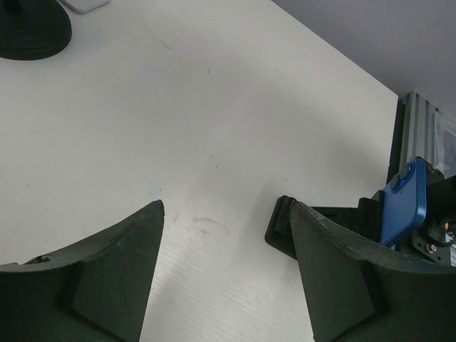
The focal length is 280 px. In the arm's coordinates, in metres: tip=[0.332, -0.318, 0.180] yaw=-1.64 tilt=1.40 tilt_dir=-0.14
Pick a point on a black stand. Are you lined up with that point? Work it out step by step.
Black stand: at (35, 26)
Going straight down, the gripper lands at: (165, 264)
Gap right in the picture ≈ -0.185 m
Gap up in the picture ≈ 0.256 m
Picture right, in the arm's axes = (cos(yaw), sin(yaw)) = (cos(-1.64), sin(-1.64)) = (-0.069, -0.998)
Picture up, in the arm's axes = (-sin(yaw), cos(yaw)) = (0.998, -0.069)
Move = gap right × picture right + gap up × picture up = -0.185 × (-0.069, -0.998) + 0.256 × (0.998, -0.069) = (0.268, 0.167) m
Target = tip + move = (0.332, -0.318) + (0.268, 0.167) = (0.600, -0.151) m
Distance to move = √(0.268² + 0.167²) = 0.316 m
Lined up (within 0.02 m)? 0.316 ≥ 0.02, so no
